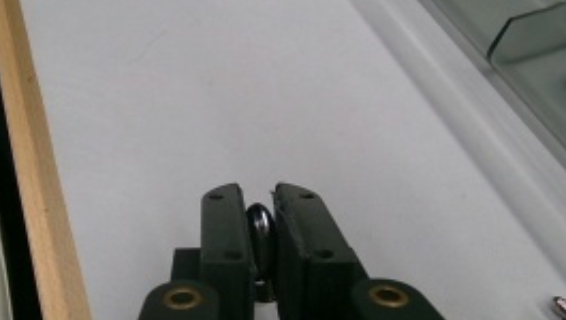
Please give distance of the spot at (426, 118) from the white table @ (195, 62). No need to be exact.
The spot at (426, 118) and the white table @ (195, 62) sit about 9cm from each other.

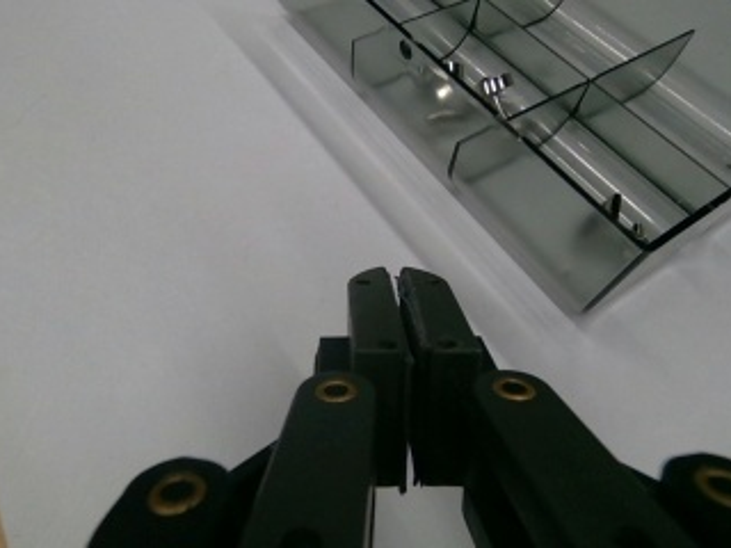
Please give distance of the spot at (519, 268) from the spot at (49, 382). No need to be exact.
The spot at (519, 268) and the spot at (49, 382) sit about 14cm from each other.

